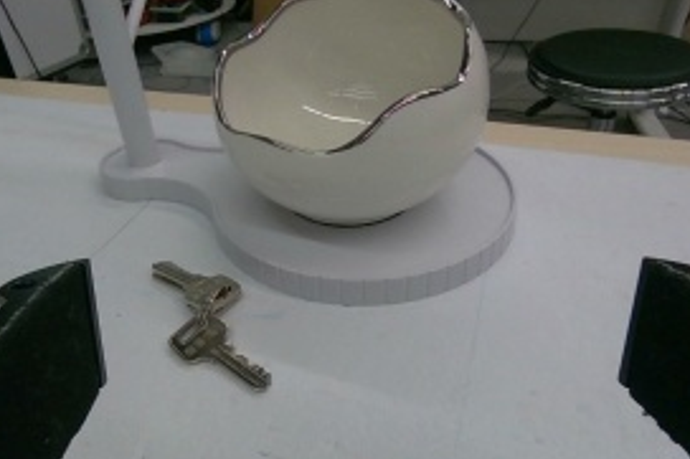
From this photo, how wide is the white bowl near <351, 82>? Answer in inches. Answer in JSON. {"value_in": 5.0}
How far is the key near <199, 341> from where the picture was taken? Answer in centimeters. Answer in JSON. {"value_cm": 23.9}
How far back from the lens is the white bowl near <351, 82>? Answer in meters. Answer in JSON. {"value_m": 0.320}
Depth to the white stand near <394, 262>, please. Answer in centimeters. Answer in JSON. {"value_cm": 26.0}
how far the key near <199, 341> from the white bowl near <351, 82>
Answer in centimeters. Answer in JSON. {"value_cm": 17.6}
